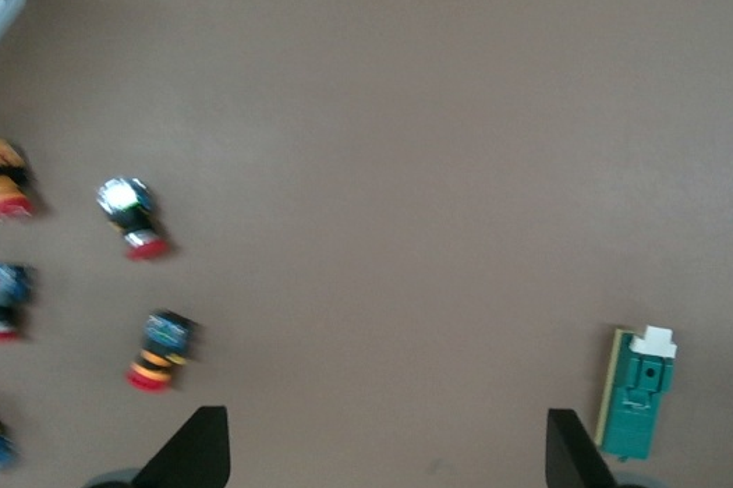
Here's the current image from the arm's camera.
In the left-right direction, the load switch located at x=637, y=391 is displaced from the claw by 21.5 cm right.
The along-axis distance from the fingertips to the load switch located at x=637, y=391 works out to 33.6 cm.
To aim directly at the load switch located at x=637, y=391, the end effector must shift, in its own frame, down.
